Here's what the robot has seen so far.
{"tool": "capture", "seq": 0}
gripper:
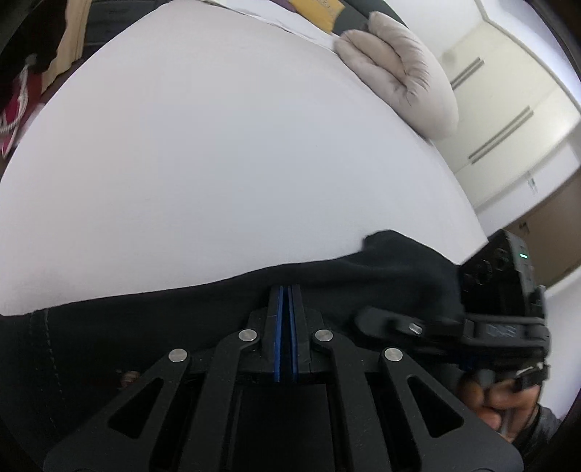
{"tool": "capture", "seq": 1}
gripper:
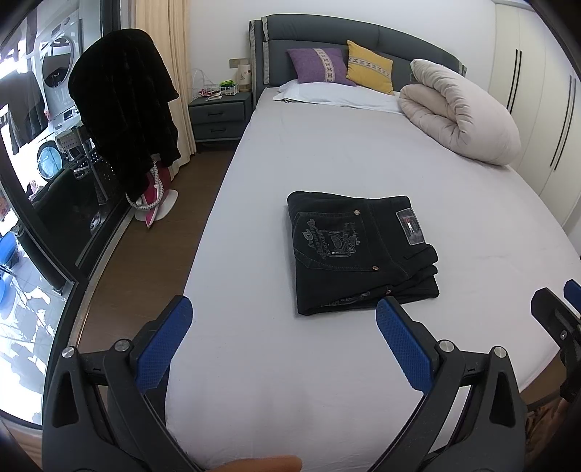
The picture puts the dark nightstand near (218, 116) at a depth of 163.8 cm.
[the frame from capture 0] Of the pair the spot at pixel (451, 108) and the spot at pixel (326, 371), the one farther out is the spot at pixel (451, 108).
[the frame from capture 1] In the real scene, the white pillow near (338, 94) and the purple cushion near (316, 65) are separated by 29.0 cm, point to point.
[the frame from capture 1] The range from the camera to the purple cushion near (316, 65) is 119.7 cm.
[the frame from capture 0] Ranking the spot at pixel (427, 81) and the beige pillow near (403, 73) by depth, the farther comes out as the beige pillow near (403, 73).
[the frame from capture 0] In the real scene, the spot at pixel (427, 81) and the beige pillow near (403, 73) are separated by 19.5 cm, point to point.
